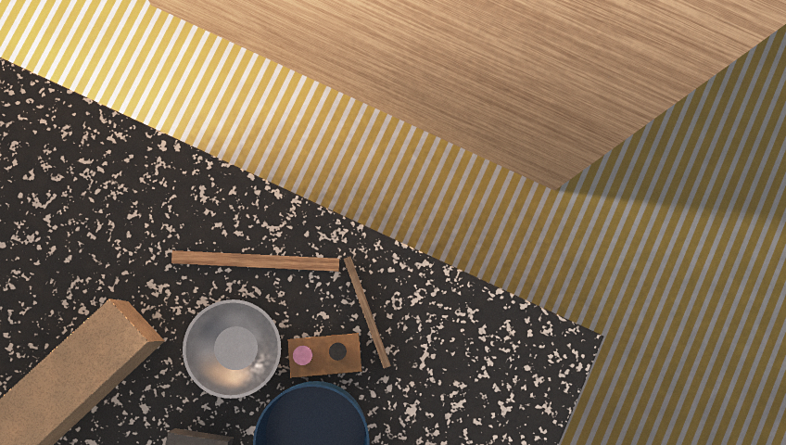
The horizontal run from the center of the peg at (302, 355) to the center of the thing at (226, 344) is 3.0 inches.
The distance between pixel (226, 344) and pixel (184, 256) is 4.3 inches.
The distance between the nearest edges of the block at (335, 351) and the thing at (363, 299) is 0.5 inches.
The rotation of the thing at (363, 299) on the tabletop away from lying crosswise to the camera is 70°.
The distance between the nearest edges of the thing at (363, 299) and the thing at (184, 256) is 0.2 inches.
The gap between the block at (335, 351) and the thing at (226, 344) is 0.4 inches.
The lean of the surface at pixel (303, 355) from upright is 90°.
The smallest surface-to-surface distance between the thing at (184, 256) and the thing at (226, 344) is 1.8 inches.
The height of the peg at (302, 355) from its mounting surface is 0.4 inches.
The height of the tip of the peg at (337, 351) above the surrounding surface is 0.4 inches.
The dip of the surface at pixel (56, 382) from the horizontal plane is 0°.
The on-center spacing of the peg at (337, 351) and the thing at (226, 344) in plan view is 4.5 inches.
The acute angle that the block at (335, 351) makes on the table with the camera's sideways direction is 5°.
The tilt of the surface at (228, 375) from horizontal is 35°.
